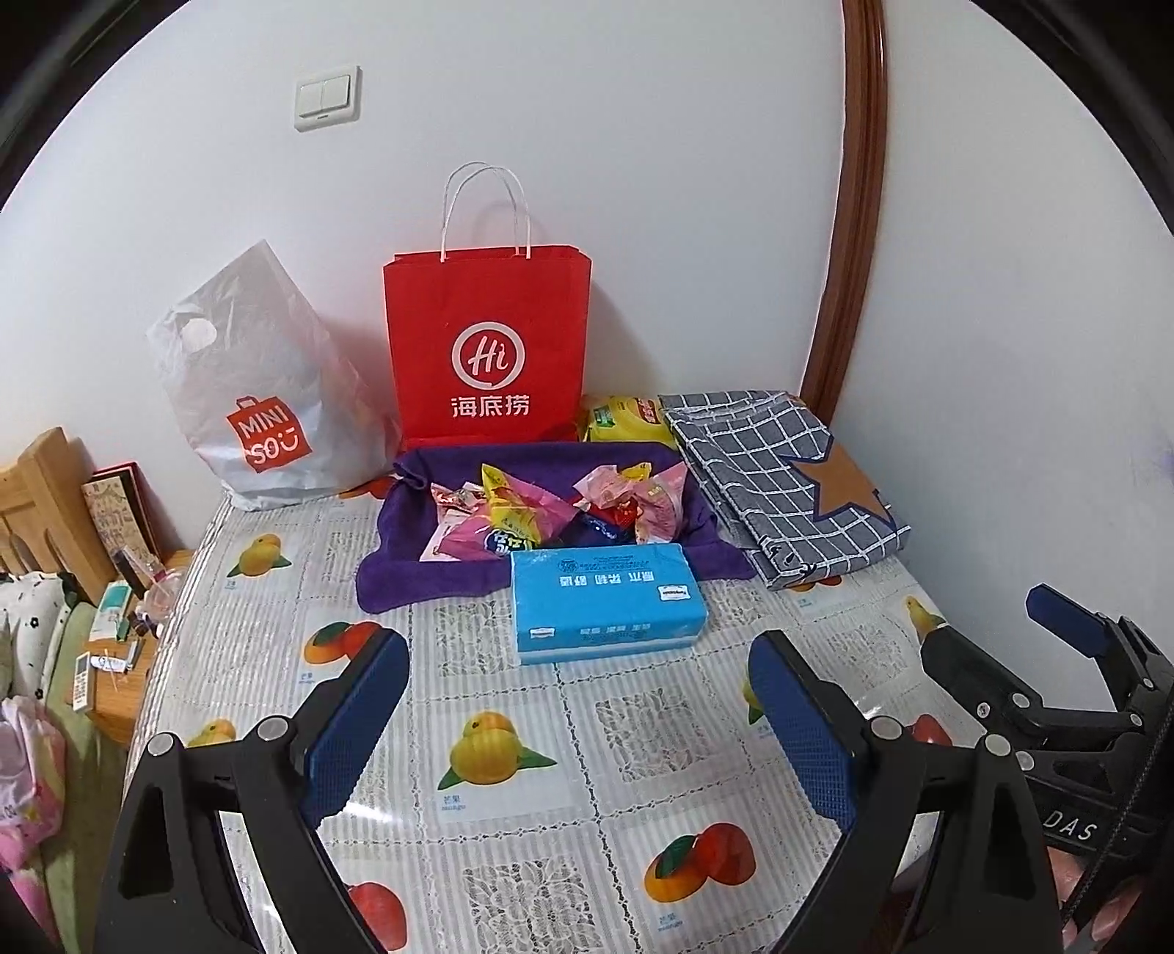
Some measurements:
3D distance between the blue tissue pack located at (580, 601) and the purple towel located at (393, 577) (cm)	18
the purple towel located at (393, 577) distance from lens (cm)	39
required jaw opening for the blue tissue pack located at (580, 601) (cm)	9
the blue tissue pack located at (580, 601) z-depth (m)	0.35
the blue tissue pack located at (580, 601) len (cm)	15
